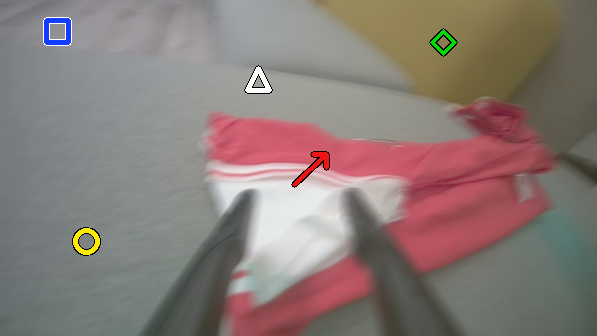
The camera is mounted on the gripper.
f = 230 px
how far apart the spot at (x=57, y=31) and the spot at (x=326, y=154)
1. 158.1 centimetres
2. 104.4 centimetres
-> 1
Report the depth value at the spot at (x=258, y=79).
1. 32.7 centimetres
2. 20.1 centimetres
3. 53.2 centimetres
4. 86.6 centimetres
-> 1
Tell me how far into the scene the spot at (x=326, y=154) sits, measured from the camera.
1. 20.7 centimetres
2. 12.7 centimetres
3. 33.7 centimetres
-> 1
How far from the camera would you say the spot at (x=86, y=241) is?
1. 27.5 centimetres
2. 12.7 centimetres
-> 2
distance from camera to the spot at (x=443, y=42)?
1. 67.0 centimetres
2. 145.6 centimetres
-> 1
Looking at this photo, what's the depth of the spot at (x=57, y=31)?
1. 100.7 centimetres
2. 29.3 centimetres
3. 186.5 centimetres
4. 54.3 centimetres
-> 1
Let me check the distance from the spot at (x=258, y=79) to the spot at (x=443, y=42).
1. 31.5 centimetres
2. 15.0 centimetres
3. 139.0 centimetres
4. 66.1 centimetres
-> 4
